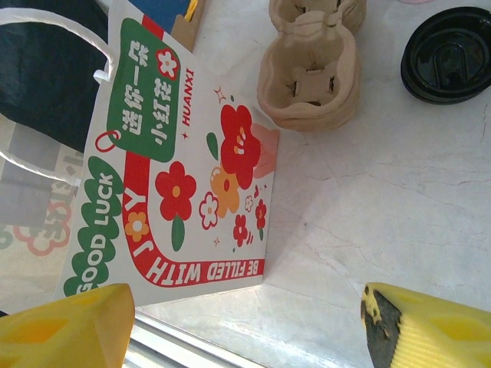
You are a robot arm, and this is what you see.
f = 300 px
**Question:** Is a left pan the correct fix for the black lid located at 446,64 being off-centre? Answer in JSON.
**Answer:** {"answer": "no"}

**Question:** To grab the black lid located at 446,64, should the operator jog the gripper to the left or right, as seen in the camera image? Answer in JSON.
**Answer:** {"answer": "right"}

